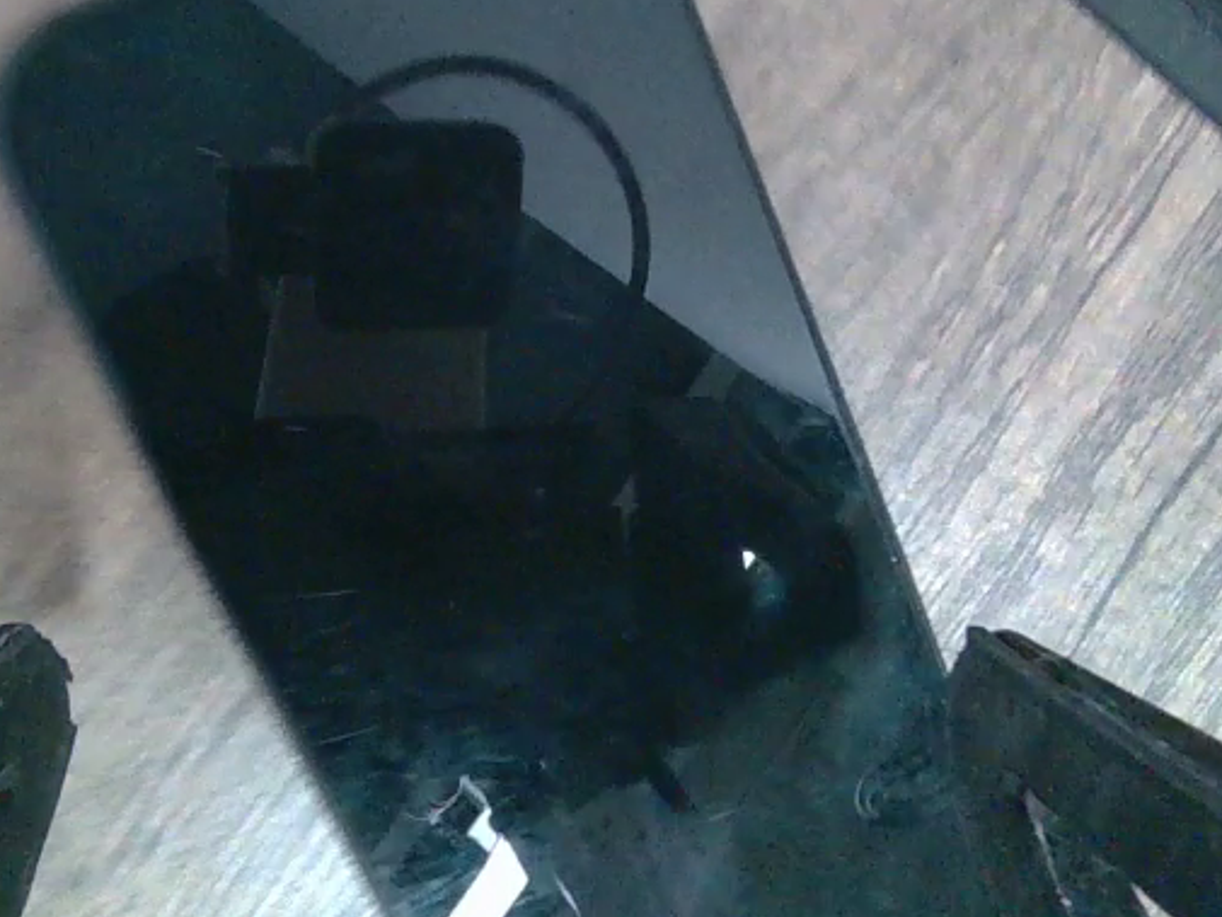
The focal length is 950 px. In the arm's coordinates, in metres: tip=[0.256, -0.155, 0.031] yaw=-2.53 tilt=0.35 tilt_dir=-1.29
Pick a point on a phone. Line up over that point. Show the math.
Phone: at (385, 180)
Spot straight below the gripper: (488, 617)
Error right in the image ~ -0.011 m
Error up in the image ~ 0.052 m
Image right, in the arm's axes = (cos(yaw), sin(yaw)) = (cos(-2.53), sin(-2.53)) = (-0.819, -0.574)
Image up, in the arm's axes = (-sin(yaw), cos(yaw)) = (0.574, -0.819)
Move = error right * image right + error up * image up = -0.011 * (-0.819, -0.574) + 0.052 * (0.574, -0.819) = (0.039, -0.036) m
Target = tip + move = (0.256, -0.155) + (0.039, -0.036) = (0.295, -0.191) m
Length of the move = sqrt(0.039**2 + (-0.036)**2) = 0.053 m
Lined up to begin with (within 0.02 m)? 0.053 >= 0.02, so no
